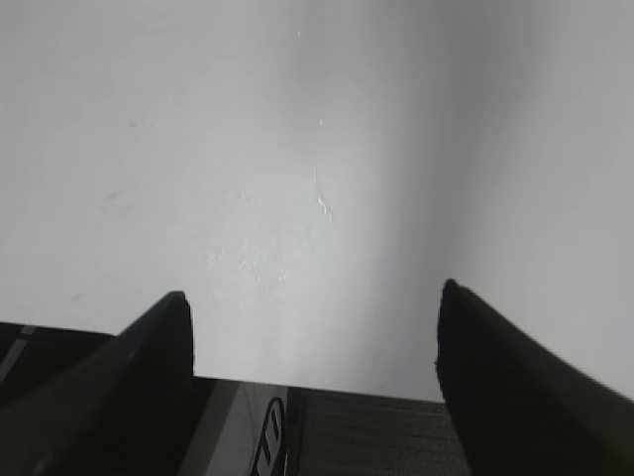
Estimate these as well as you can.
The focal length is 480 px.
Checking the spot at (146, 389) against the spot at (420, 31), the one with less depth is the spot at (146, 389).
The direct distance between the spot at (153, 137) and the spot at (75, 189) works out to 58mm.
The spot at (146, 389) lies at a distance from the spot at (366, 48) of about 221mm.
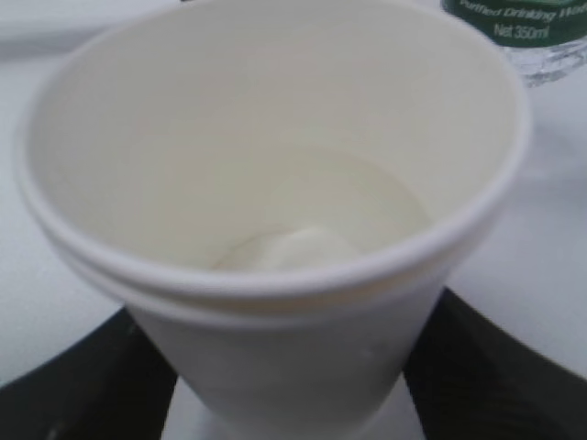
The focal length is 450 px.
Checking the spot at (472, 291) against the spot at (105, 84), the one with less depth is the spot at (105, 84).
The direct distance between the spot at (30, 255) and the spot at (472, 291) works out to 183mm.
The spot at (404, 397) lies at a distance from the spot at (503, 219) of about 101mm.
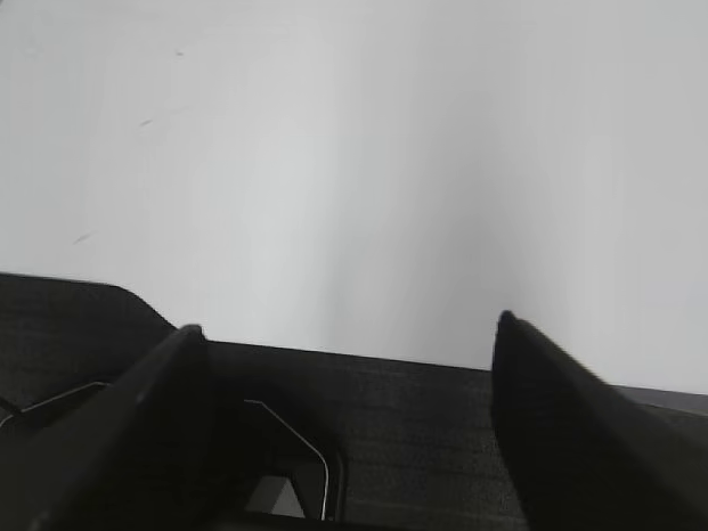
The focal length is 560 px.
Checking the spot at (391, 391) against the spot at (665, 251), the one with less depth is the spot at (665, 251).
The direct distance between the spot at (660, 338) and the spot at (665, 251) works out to 48mm.
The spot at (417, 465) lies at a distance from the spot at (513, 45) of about 923mm.
